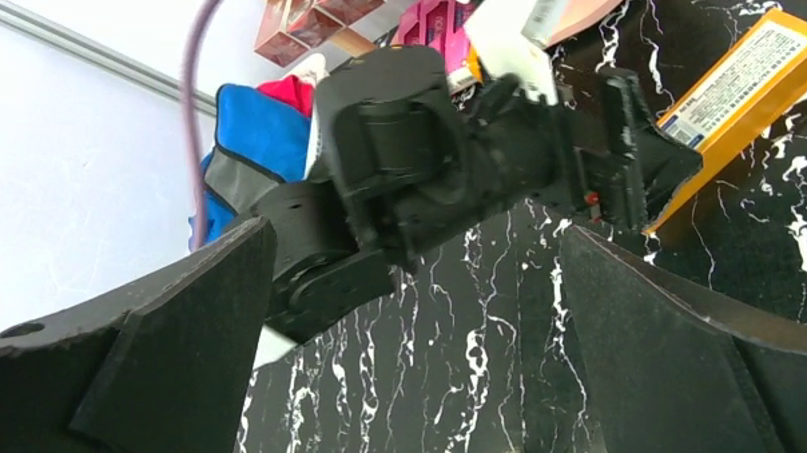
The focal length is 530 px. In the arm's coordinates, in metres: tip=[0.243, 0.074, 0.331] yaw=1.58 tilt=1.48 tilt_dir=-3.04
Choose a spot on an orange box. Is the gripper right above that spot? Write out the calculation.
Orange box: at (784, 52)
Spot straight below the gripper: (761, 384)
Error right in the picture ≈ 0.095 m
Error up in the picture ≈ 0.200 m
Picture right, in the arm's axes = (cos(yaw), sin(yaw)) = (cos(1.58), sin(1.58)) = (-0.009, 1.000)
Picture up, in the arm's axes = (-sin(yaw), cos(yaw)) = (-1.000, -0.009)
Move = error right × picture right + error up × picture up = 0.095 × (-0.009, 1.000) + 0.200 × (-1.000, -0.009) = (-0.201, 0.093) m
Target = tip + move = (0.243, 0.074) + (-0.201, 0.093) = (0.042, 0.167) m
Distance to move = √((-0.201)² + 0.093²) = 0.221 m
Lined up (within 0.02 m)? 0.221 ≥ 0.02, so no
